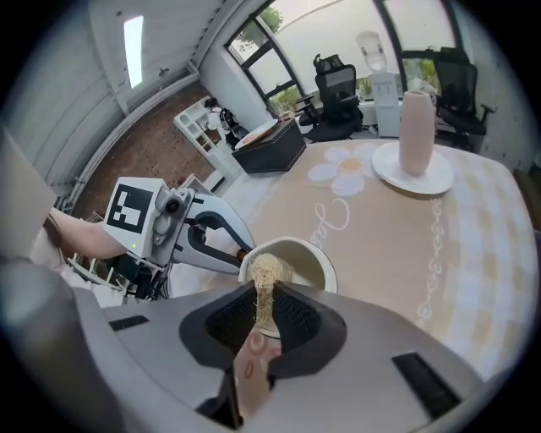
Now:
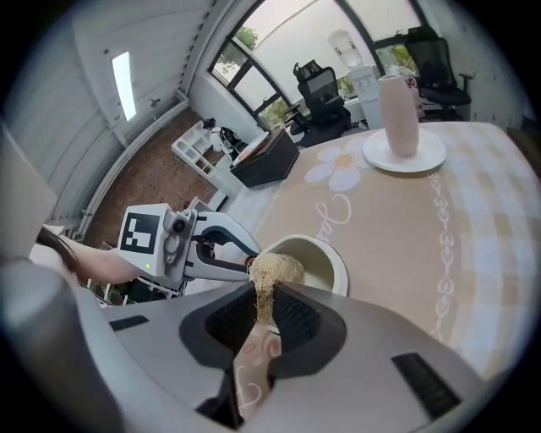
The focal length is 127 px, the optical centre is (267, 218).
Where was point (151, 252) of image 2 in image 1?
[139, 231]
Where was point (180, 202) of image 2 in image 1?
[175, 177]
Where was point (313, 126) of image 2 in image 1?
[323, 120]
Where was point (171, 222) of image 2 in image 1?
[164, 201]
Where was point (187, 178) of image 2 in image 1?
[185, 154]
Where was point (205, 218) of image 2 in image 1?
[202, 201]
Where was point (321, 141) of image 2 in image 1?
[330, 139]
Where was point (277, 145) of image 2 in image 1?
[285, 136]
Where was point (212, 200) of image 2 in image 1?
[208, 180]
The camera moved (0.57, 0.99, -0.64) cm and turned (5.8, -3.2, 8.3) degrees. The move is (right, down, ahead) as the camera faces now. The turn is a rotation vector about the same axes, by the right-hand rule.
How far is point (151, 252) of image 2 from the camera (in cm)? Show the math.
Same point in image 1: (139, 231)
Lens distortion: too large to triangulate
Depth by eye: about 12.5 cm
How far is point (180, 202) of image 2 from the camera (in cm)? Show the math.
Same point in image 1: (175, 177)
Lens distortion: too large to triangulate
Depth by eye: about 262.1 cm
